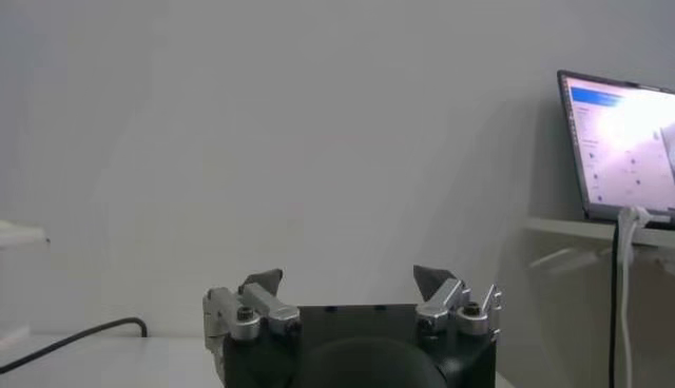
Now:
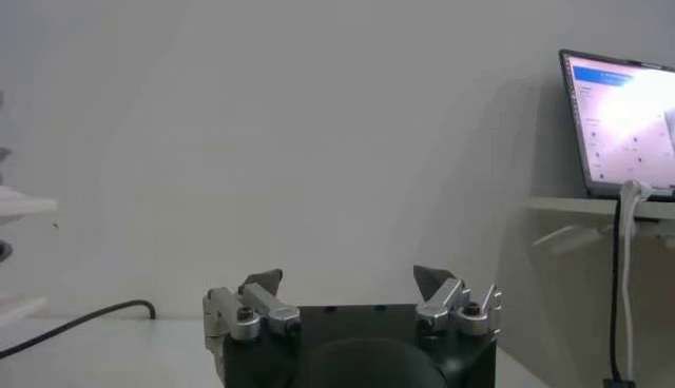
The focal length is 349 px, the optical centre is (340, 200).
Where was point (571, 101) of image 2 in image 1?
[568, 122]
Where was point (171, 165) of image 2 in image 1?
[167, 181]
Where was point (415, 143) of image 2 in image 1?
[412, 162]
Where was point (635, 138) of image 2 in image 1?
[633, 160]
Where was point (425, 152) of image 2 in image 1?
[423, 170]
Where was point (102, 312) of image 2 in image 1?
[93, 331]
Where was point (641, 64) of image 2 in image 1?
[639, 86]
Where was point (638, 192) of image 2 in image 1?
[636, 218]
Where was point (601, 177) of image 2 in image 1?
[599, 199]
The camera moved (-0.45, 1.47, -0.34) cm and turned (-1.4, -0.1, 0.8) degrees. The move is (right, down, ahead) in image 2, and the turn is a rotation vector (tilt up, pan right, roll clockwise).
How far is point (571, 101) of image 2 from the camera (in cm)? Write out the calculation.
In image 1: (568, 122)
Lens distortion: small
Without the rotation = (568, 122) rotated by (1.4, 0.1, -0.8) degrees = (569, 110)
Shift in y = 110 - 101 = 9 px, too small to triangulate
Depth: about 53.7 cm
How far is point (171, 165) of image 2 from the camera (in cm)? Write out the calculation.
In image 1: (167, 181)
Lens distortion: small
Without the rotation = (167, 181) rotated by (1.4, 0.1, -0.8) degrees = (167, 175)
Shift in y = 175 - 165 = 10 px
Pixels from centre = 175 - 200 = -25 px
Depth = (focal length * move down - pixels from centre * move ahead) / shift = (349 * 1.47 - (-25) * (-0.34)) / 10 = (513.03 - 8.5) / 10 = 504.53 / 10 = 50.5 cm
